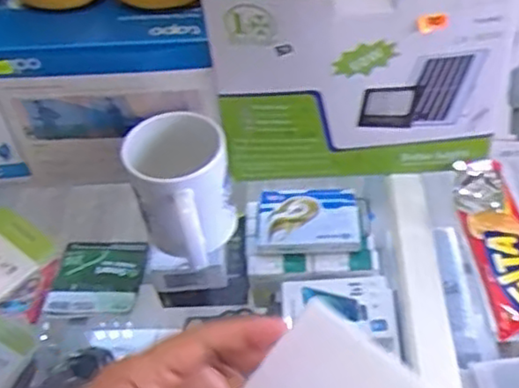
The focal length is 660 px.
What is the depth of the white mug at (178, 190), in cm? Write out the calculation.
Edges: (151, 116), (206, 266)
Physical size ≈ 13.3 cm
Size in the image = √((206 - 151)² + (266 - 116)²) = 160 px
Distance = focal length · physical size / size in the image = 660 · 13.3 / 160 = 54.9 cm
